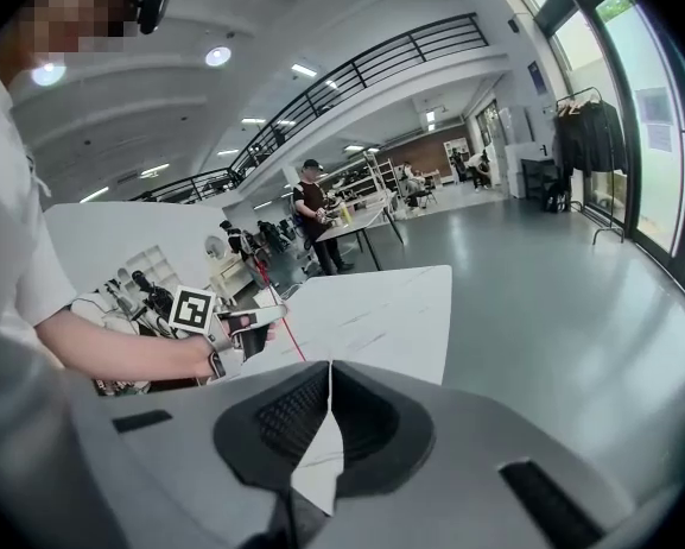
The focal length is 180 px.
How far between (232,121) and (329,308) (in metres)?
7.826

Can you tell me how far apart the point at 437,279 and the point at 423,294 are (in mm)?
80

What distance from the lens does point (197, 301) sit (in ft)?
0.733

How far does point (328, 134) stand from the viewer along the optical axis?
3.402 metres

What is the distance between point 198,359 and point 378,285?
57.7cm

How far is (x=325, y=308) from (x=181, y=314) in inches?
19.78

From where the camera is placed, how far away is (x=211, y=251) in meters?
3.470

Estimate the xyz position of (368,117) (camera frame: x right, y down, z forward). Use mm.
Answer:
(582, -3335, 3083)

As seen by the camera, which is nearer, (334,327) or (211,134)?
(334,327)

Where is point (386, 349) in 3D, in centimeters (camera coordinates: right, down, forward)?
(10.6, 18.0, 40.4)

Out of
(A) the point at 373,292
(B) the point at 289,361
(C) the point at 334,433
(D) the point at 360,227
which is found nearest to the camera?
(C) the point at 334,433

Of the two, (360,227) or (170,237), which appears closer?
(360,227)

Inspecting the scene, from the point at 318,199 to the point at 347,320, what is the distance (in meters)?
2.069

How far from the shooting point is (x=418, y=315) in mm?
455

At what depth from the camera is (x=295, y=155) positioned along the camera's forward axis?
3975mm

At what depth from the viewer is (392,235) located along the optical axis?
11.692 ft

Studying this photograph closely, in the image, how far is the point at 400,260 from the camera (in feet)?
8.382

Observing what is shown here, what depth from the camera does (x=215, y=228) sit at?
363.5 cm

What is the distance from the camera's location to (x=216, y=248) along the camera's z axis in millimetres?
3568

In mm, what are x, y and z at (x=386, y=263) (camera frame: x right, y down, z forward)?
(654, -169, 2633)

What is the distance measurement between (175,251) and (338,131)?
4.236m

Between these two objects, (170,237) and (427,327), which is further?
(170,237)

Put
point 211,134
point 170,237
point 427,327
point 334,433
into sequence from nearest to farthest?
point 334,433
point 427,327
point 170,237
point 211,134
